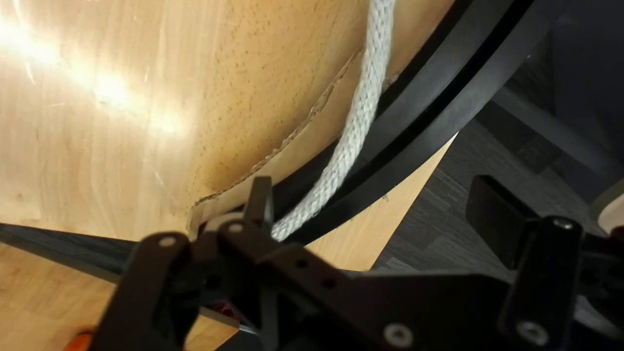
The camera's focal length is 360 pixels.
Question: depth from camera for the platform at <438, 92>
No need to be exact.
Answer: approximately 305 mm

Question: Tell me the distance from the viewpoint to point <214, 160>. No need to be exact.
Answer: approximately 367 mm

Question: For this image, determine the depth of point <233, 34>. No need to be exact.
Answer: approximately 305 mm

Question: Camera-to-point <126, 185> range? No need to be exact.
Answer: approximately 368 mm

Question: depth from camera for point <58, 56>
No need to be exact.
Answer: approximately 295 mm

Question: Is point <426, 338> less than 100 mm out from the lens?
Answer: yep

